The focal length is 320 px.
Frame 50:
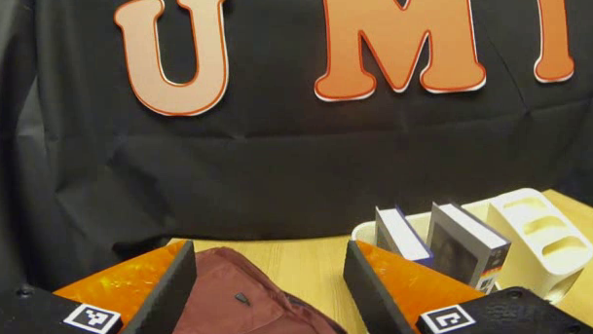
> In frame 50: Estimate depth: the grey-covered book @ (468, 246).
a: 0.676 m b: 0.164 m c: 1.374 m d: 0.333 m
d
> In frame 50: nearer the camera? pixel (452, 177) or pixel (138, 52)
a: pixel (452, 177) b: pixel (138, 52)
b
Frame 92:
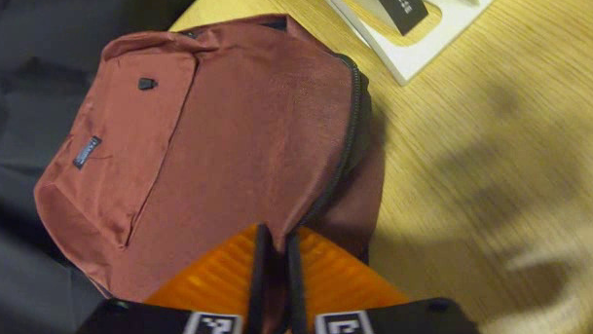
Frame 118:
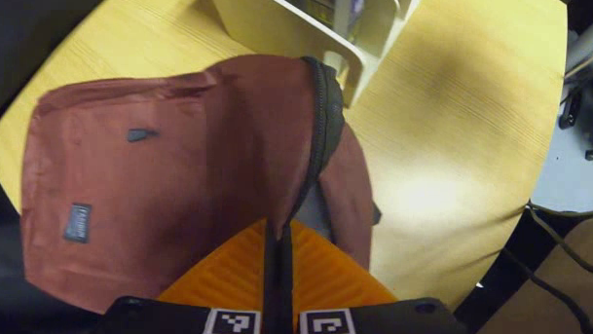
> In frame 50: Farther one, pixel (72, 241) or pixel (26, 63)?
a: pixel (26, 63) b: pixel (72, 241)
b
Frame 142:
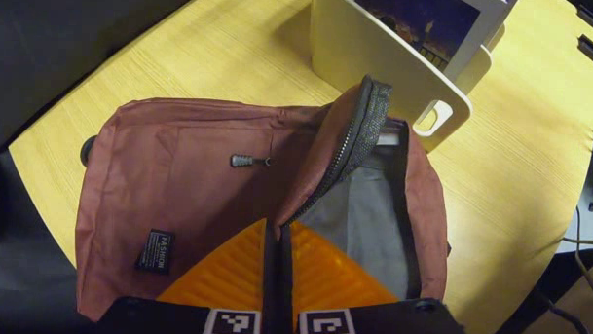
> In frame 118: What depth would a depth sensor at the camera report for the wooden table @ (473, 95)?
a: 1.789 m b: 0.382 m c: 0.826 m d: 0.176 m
b
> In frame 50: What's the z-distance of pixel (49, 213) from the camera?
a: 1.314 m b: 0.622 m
b
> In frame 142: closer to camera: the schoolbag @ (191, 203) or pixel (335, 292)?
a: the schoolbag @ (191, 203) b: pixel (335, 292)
b
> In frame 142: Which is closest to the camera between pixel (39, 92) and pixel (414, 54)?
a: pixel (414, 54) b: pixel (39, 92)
a
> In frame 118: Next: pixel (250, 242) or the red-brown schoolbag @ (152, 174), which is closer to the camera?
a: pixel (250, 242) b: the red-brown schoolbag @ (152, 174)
a
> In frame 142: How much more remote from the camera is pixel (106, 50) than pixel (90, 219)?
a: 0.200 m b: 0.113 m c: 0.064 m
b
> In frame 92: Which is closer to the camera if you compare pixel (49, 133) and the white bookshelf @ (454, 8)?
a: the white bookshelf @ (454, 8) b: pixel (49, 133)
a
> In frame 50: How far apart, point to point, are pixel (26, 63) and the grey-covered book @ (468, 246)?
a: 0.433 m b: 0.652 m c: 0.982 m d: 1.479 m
c
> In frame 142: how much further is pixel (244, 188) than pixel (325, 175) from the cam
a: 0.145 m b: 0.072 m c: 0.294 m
a
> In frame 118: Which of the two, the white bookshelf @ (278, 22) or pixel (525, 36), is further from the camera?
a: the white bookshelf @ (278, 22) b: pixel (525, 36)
b
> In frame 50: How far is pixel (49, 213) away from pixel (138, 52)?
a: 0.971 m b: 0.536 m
b
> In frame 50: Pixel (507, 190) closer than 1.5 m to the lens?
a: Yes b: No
a
